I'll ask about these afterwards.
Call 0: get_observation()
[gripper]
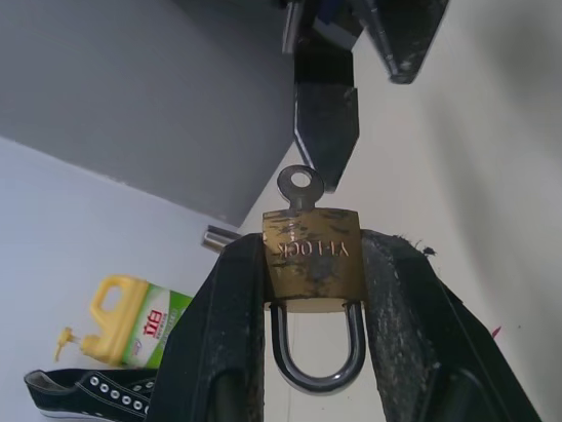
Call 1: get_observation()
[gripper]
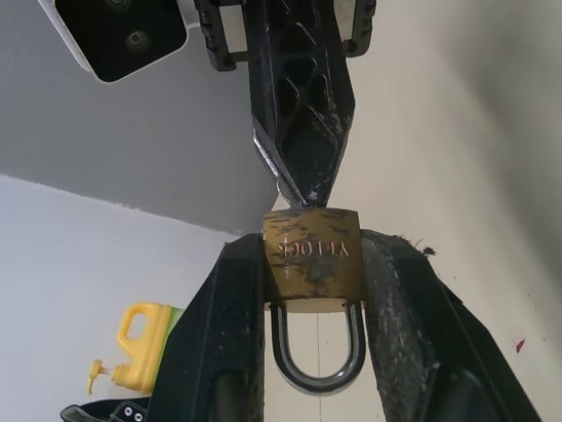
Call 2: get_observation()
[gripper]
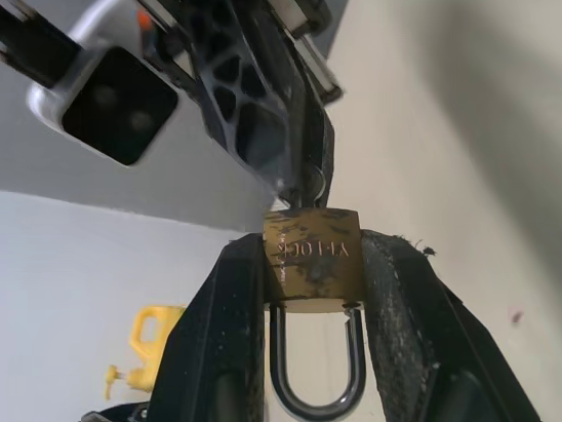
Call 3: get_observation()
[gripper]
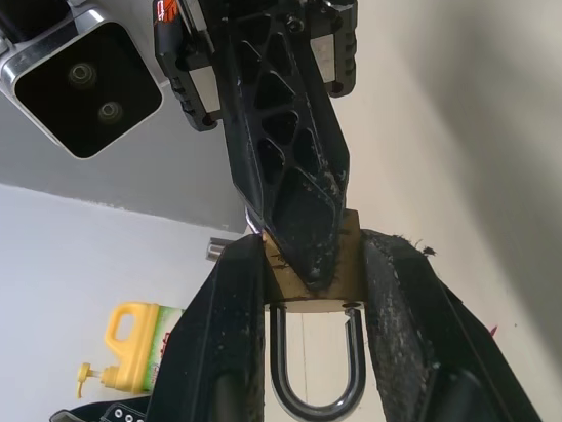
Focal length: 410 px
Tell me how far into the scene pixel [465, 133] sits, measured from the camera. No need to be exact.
Approx. 21 cm

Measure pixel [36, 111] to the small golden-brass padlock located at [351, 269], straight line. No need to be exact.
Approx. 11 cm

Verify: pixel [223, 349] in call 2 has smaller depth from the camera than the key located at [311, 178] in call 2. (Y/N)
Y

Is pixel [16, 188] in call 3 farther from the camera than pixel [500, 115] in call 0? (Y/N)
Y

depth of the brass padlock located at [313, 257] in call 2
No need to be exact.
Approx. 9 cm

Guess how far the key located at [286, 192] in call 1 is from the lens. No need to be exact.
Approx. 11 cm

